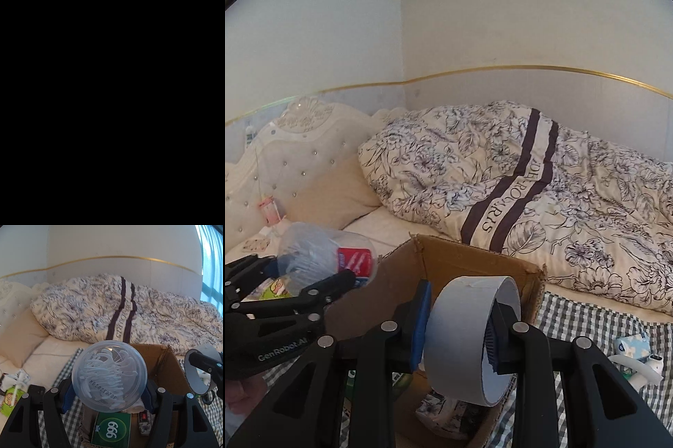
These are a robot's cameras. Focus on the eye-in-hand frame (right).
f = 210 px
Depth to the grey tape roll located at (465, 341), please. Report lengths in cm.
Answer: Roughly 8.4 centimeters.
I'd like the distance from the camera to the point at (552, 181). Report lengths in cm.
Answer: 63.1 centimeters from the camera.
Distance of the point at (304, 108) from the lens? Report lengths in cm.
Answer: The depth is 83.2 centimeters.
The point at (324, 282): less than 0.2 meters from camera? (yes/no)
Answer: yes
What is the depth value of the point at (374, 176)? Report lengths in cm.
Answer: That's 74.3 centimeters.
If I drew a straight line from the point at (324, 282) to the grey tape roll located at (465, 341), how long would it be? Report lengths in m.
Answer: roughly 0.109 meters
